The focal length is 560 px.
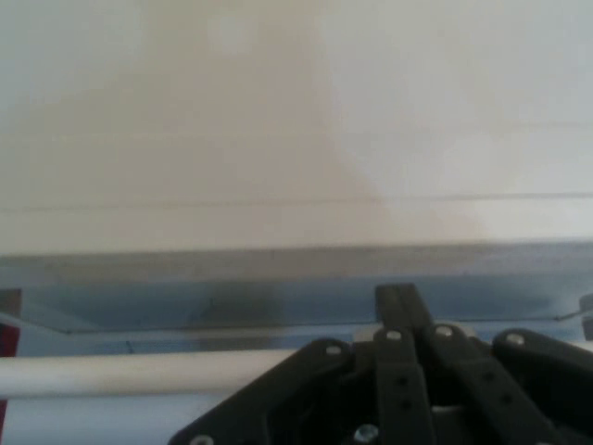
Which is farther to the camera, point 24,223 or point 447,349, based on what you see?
point 24,223

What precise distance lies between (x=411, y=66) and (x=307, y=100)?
0.143 feet

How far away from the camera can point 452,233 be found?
204 mm

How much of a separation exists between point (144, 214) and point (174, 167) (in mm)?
21

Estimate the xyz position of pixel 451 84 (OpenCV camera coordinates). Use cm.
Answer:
(6.0, -5.3, 21.9)

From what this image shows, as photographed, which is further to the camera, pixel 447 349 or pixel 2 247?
pixel 2 247

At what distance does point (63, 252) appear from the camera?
0.198 m

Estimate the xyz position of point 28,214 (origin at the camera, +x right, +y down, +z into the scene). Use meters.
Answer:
(-0.096, -0.003, 0.202)

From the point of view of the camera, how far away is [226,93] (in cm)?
21.7

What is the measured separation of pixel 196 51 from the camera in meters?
0.222

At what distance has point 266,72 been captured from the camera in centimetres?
22.0

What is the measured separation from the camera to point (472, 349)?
0.125 meters

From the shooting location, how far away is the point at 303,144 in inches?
8.34

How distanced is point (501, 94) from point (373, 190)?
64 millimetres

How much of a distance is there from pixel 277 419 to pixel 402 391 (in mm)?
26

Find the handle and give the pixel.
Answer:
(140, 375)

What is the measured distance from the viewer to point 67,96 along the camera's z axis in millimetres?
215
